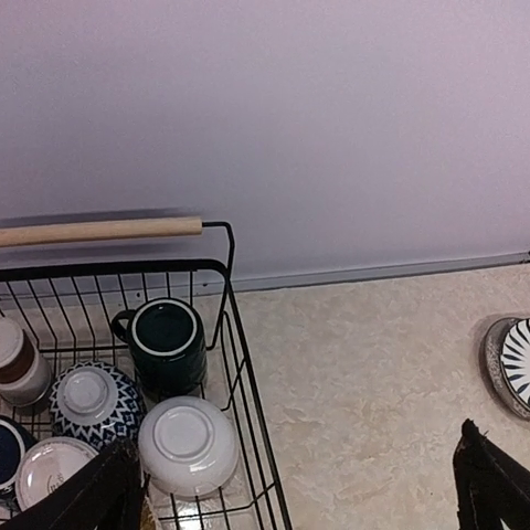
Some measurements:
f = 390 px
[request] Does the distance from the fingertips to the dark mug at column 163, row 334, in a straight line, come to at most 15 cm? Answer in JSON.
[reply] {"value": false}
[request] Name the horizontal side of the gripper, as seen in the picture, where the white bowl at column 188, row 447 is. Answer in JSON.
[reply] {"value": "left"}
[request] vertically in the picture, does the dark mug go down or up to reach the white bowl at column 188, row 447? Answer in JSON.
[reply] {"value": "down"}
